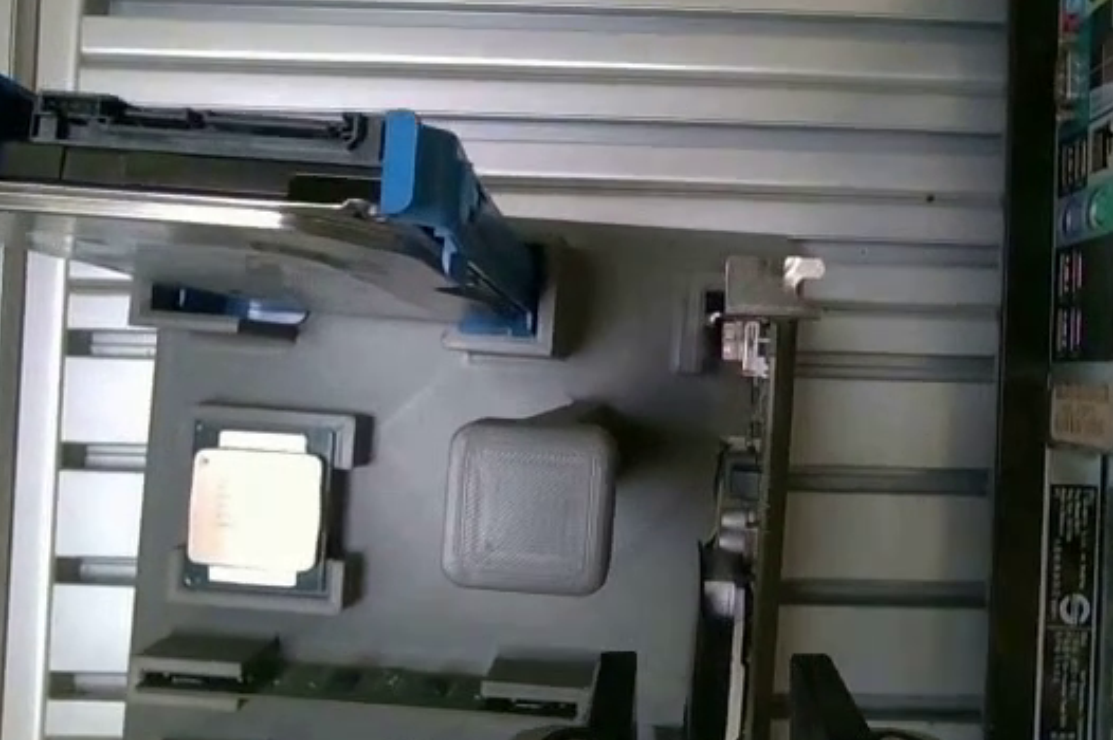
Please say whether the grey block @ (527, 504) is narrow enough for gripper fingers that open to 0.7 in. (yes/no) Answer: No
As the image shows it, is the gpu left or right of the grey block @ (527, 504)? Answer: Right
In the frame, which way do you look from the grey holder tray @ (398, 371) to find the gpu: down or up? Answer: Down
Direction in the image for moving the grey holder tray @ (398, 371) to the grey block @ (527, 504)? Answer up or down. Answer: Down
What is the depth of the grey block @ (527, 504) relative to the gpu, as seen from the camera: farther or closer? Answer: Closer
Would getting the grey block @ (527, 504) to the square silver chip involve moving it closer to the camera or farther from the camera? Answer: Farther
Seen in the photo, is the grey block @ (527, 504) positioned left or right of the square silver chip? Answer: Right
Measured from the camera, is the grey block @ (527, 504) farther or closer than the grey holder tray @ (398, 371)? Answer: Closer
